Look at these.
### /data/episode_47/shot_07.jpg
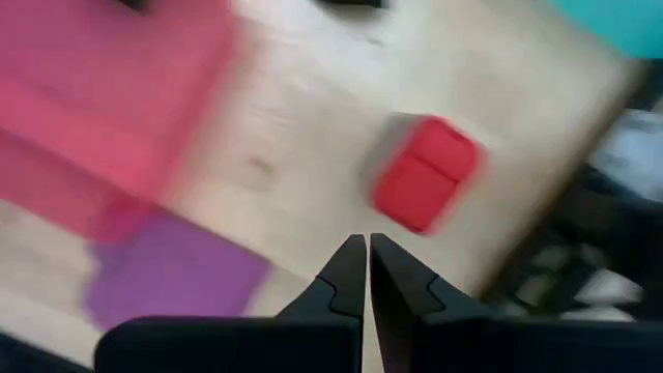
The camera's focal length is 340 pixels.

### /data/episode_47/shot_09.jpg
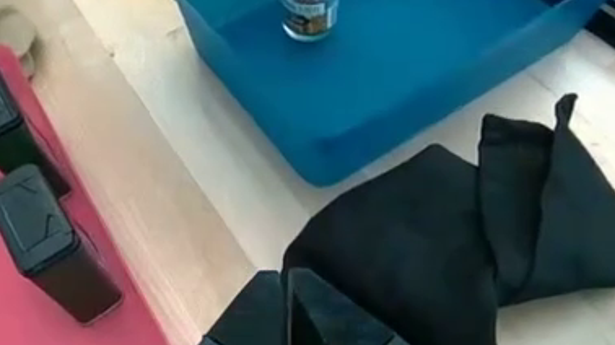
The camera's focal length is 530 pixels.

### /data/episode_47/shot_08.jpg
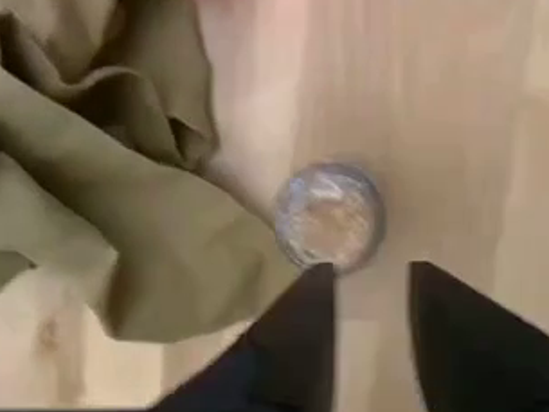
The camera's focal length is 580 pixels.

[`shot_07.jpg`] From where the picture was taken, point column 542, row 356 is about 3.5 cm away.
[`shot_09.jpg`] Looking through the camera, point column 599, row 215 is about 28.1 cm away.
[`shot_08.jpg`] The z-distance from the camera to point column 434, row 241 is 24.5 cm.
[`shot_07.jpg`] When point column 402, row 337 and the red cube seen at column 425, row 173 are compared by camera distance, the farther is the red cube seen at column 425, row 173.
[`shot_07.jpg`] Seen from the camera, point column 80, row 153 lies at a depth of 26.9 cm.
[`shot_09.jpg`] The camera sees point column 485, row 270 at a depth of 24.6 cm.
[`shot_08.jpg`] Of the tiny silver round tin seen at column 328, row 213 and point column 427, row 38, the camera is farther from point column 427, row 38.
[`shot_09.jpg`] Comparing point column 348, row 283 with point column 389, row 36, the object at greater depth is point column 389, row 36.
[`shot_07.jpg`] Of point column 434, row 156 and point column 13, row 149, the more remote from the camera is point column 13, row 149.
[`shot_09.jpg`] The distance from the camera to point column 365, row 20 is 41.9 cm.
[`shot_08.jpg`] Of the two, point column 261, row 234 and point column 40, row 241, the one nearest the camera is point column 40, row 241.
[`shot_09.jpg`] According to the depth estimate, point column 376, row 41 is 40.8 cm from the camera.
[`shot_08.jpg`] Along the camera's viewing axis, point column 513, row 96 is 23.5 cm out.
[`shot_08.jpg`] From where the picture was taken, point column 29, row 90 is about 18.6 cm away.
